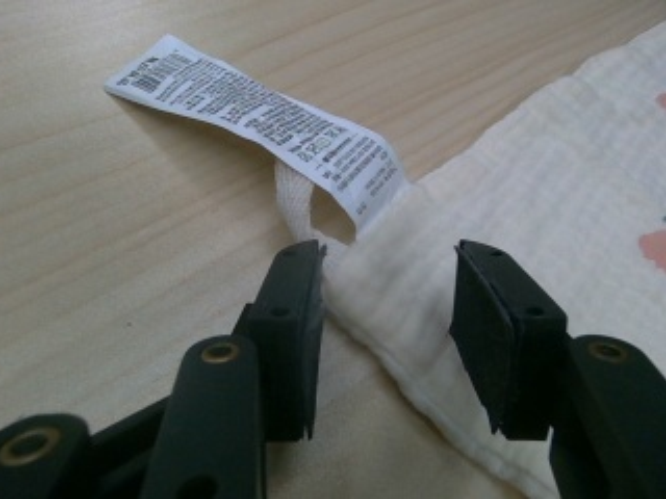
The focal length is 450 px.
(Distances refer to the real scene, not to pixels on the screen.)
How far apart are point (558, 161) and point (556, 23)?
88 mm

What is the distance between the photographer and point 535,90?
176 millimetres

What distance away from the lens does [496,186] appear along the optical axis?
146mm

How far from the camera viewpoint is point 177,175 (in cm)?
12.4

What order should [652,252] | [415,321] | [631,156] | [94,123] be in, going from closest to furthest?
[415,321]
[94,123]
[652,252]
[631,156]

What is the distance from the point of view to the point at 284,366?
0.230 ft

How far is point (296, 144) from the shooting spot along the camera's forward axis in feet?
0.34

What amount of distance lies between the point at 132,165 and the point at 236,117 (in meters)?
0.03

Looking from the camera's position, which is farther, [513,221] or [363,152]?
[513,221]

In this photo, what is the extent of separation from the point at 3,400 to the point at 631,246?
6.95 inches

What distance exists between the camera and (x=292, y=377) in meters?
0.07

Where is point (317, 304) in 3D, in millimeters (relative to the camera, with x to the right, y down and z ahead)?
(-3, 11, 89)

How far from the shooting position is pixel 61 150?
12.1 centimetres

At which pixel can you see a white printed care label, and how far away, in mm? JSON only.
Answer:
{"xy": [259, 115], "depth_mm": 120}

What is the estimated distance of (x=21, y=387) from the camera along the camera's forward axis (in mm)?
93

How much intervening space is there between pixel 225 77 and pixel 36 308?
84 millimetres

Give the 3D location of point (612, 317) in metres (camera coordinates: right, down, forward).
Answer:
(0.083, 0.020, 0.131)
